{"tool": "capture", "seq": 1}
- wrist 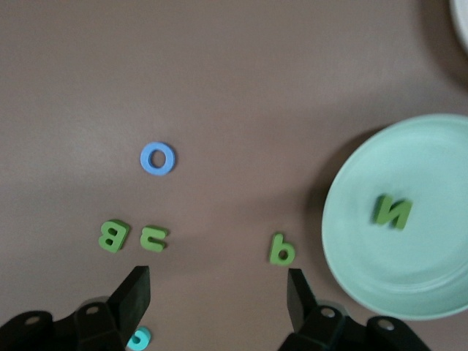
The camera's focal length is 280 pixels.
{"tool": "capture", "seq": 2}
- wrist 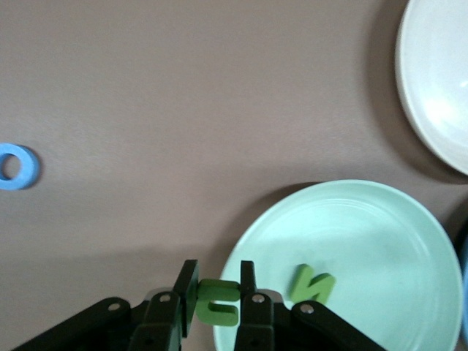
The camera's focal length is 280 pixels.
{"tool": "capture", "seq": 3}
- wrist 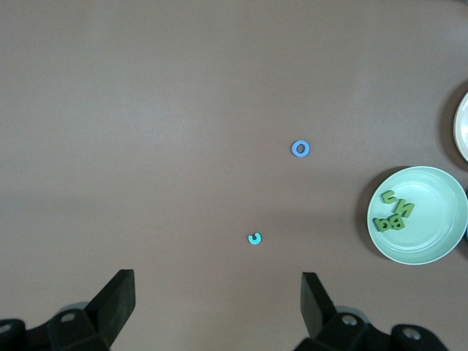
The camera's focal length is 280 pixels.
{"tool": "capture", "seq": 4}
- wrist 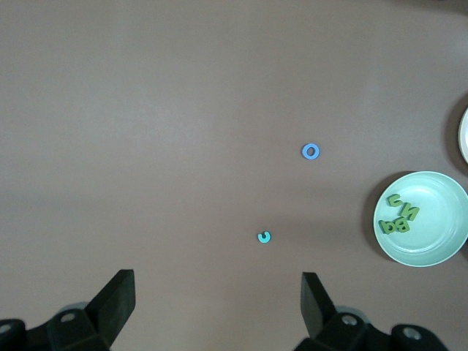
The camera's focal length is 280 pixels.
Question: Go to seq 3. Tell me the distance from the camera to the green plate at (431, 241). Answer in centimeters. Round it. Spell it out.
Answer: Fifty-seven centimetres.

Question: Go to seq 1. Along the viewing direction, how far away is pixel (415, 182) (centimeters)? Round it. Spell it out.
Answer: Twenty-eight centimetres.

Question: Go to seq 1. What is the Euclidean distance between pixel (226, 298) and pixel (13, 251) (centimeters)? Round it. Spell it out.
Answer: Twenty-four centimetres.

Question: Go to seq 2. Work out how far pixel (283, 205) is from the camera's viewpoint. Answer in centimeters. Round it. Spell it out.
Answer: Twenty centimetres.

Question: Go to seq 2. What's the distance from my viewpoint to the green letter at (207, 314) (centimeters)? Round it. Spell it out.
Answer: Fifteen centimetres.

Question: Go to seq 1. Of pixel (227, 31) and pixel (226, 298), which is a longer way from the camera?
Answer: Pixel (226, 298).

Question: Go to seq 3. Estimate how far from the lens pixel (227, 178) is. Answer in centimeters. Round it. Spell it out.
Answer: Fifty-seven centimetres.

